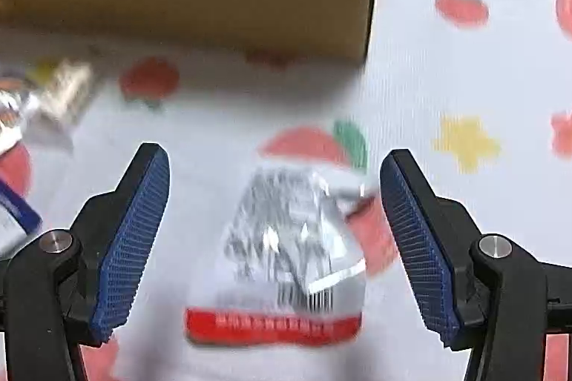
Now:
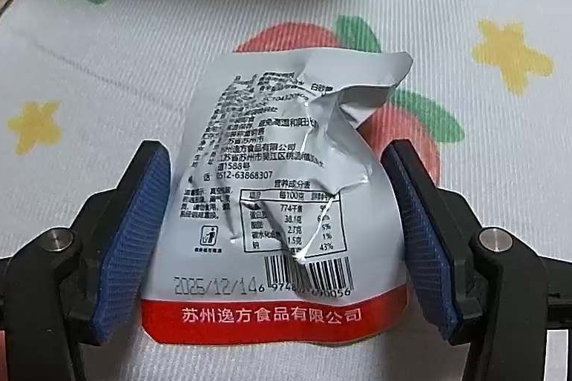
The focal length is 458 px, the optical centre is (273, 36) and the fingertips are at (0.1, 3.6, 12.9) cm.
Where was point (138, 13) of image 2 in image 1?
[187, 118]
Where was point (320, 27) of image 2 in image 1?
[323, 129]
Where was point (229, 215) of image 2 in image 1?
[260, 258]
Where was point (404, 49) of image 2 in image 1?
[383, 144]
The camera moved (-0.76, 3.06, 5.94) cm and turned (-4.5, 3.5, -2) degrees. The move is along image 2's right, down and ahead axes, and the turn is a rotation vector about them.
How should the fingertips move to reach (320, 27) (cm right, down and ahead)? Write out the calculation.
Same point in image 1: (323, 129)
Lens distortion: small
Corrected for the turn = (323, 129) rotated by (4.5, -3.5, 2) degrees = (292, 93)
Shift in y = 93 - 27 = 66 px
Pixels from centre = 93 - 36 = 57 px
Depth = (focal length * move down - pixels from centre * move ahead) / shift = (458 * 3.06 - 57 * 5.94) / 66 = (1401.48 - 338.58) / 66 = 1062.9 / 66 = 16.1 cm
Right of the camera = (x - centre x) * depth / focal length = (320 - 273) * 16.1 / 458 = 1.7 cm
Down from the camera = (y - centre y) * depth / focal length = (27 - 36) * 16.1 / 458 = -0.3 cm
From the fingertips = (right, down, depth) - fingertips = (1.7, -0.3, 16.1) - (0.1, 3.6, 12.9) = (1.6, -3.9, 3.2) cm
Between the fingers? no
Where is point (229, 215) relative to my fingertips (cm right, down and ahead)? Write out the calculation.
Same point in image 1: (260, 258)
Lens distortion: too large to triangulate
Estimated depth: about 9.8 cm
Right of the camera: about -1.0 cm
Down from the camera: about 4.1 cm
From the fingertips = (right, down, depth) - fingertips = (-1.0, 4.1, 9.8) - (0.1, 3.6, 12.9) = (-1.1, 0.5, -3.1) cm
Between the fingers? maybe
